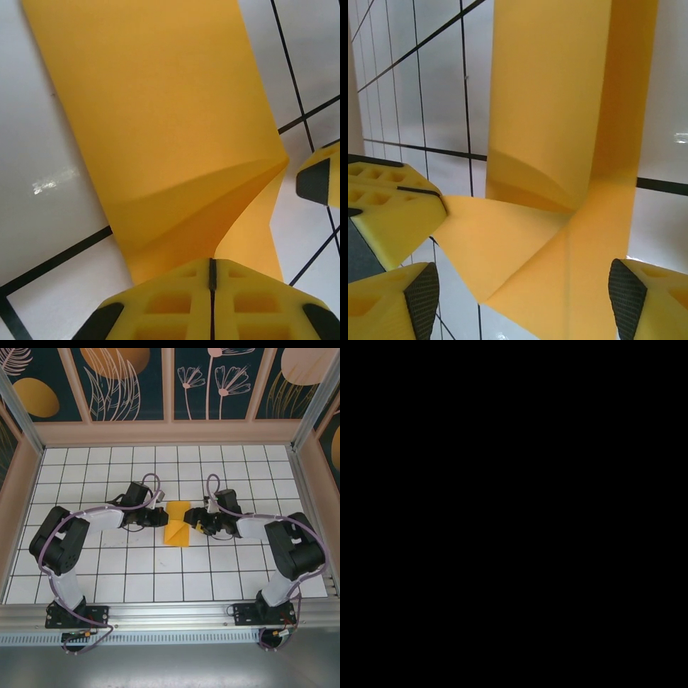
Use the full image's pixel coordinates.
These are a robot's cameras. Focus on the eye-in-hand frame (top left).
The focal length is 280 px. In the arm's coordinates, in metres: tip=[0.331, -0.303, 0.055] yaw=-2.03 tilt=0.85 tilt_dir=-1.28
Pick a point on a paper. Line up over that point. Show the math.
Paper: at (160, 120)
Going straight down, the gripper lands at: (152, 252)
Error right in the image ≈ 0.002 m
Error up in the image ≈ 0.060 m
Image right, in the arm's axes = (cos(yaw), sin(yaw)) = (cos(-2.03), sin(-2.03)) = (-0.443, -0.896)
Image up, in the arm's axes = (-sin(yaw), cos(yaw)) = (0.896, -0.443)
Move = error right × image right + error up × image up = 0.002 × (-0.443, -0.896) + 0.060 × (0.896, -0.443) = (0.053, -0.028) m
Target = tip + move = (0.331, -0.303) + (0.053, -0.028) = (0.384, -0.331) m
Length of the move = √(0.053² + (-0.028)²) = 0.060 m
Lined up to begin with (within 0.02 m)? 0.060 ≥ 0.02, so no
